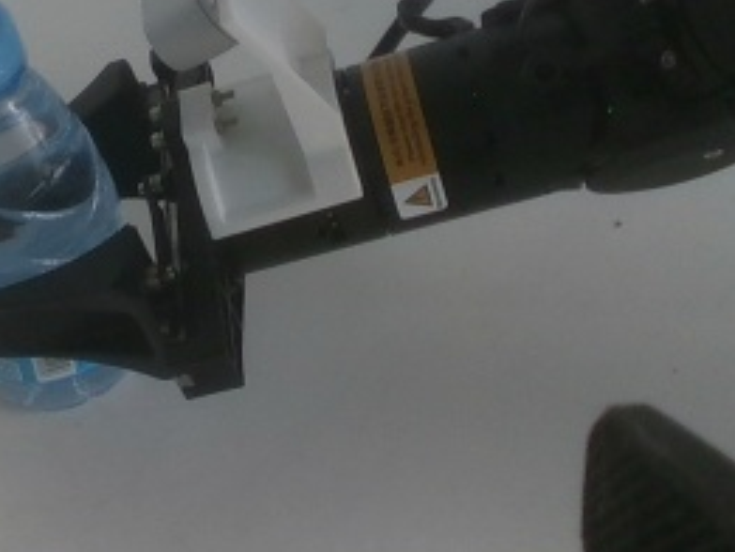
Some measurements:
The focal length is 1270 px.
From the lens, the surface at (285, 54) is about 0.324 m away.
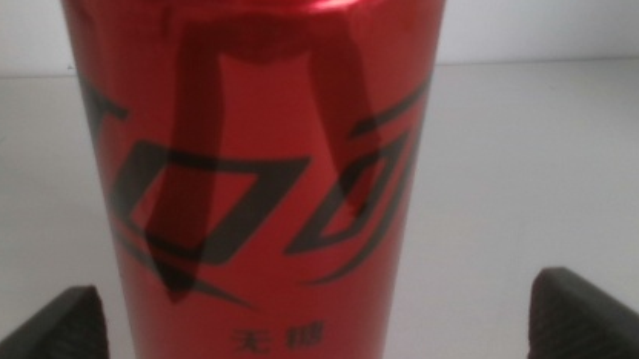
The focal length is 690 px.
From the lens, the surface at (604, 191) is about 0.274 m away.
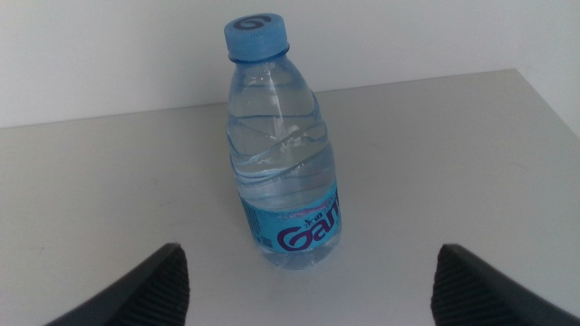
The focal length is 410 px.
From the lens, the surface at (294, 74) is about 0.231 m away.
